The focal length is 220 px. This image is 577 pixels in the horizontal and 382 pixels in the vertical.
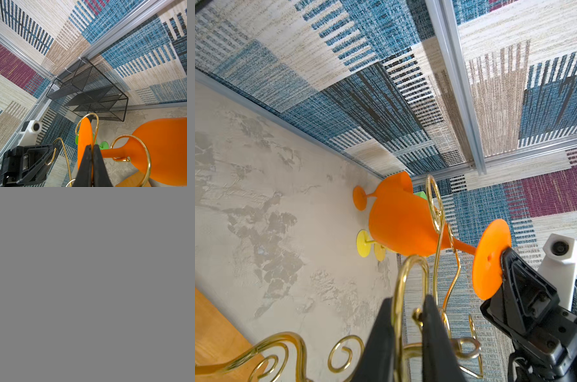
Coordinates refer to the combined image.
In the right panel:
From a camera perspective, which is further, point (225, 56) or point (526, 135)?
point (526, 135)

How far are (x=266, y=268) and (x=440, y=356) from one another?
40.9 centimetres

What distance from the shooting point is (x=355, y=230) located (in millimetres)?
652

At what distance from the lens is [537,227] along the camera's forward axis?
68.6 centimetres

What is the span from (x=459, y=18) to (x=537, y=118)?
1.294ft

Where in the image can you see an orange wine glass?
(401,222)

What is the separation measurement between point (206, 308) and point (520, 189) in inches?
33.20

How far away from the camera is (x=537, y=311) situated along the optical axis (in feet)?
0.74

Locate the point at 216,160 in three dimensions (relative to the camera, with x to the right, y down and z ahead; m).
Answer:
(-0.263, -0.045, 0.367)

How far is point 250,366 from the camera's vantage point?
0.34m

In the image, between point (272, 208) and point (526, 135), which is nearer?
point (272, 208)

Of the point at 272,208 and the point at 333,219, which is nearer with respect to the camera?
the point at 272,208

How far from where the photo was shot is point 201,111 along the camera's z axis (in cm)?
36.3

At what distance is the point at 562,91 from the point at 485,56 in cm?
23.7

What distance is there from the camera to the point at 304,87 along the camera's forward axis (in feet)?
1.45

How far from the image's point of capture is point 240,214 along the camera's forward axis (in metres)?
0.38

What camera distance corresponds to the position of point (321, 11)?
0.31 meters

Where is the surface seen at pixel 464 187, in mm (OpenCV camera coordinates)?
(313, -15, 838)
